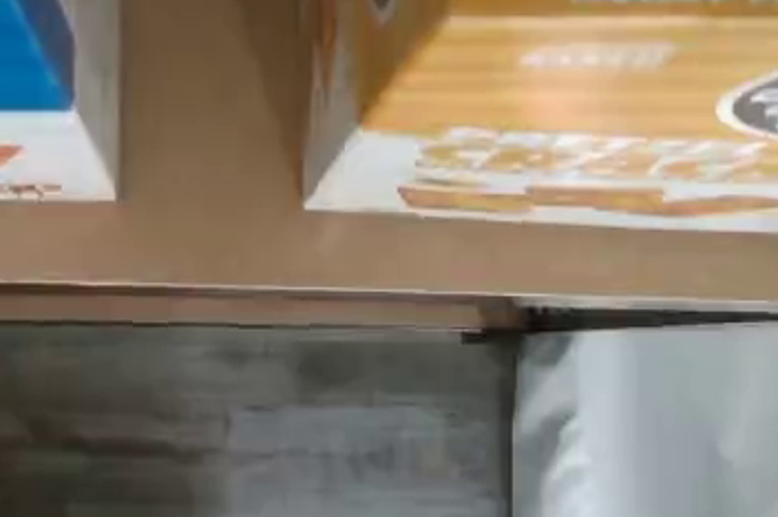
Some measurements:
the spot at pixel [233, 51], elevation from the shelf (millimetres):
0
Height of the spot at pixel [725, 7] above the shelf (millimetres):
210
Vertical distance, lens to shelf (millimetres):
339
